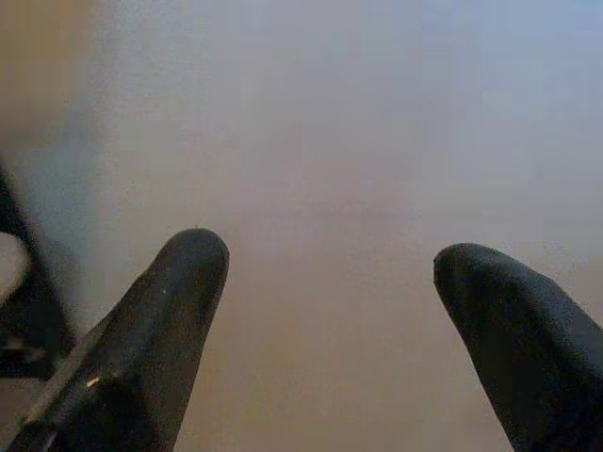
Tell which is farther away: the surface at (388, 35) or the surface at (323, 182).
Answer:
the surface at (323, 182)
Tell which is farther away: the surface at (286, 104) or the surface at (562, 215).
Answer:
the surface at (562, 215)
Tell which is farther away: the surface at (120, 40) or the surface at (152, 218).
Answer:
the surface at (152, 218)
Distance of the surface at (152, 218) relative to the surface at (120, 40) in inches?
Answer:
5.4in
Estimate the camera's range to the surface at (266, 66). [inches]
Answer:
10.0in
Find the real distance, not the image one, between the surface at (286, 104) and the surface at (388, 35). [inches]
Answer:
3.1in
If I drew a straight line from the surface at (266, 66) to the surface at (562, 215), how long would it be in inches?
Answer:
10.5in
